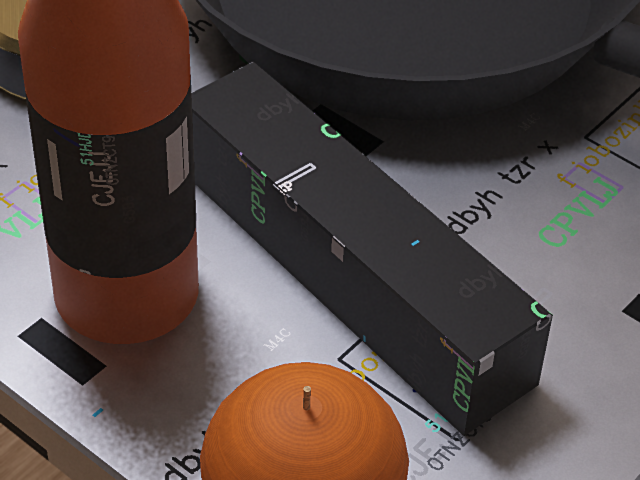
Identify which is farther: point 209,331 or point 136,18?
point 209,331

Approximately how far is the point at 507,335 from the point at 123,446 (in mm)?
152

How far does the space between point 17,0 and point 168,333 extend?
18.8cm

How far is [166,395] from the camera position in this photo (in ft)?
2.101

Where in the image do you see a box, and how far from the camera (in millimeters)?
(368,249), 636 millimeters

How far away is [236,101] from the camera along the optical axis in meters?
0.693

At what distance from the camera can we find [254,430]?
1.807ft

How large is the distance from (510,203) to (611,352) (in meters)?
0.090

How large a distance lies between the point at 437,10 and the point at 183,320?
22.9 cm

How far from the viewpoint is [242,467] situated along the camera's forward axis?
54.8cm

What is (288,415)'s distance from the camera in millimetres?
551

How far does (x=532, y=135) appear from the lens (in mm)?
749

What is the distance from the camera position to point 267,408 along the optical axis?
0.554m

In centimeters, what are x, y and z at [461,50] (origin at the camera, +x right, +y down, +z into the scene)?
(6.8, -9.1, 78.2)

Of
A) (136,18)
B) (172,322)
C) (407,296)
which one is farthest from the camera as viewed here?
(172,322)

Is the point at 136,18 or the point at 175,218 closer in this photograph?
the point at 136,18

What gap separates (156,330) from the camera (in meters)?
0.657

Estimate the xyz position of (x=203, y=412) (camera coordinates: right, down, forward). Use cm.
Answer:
(-4.5, 6.7, 63.5)
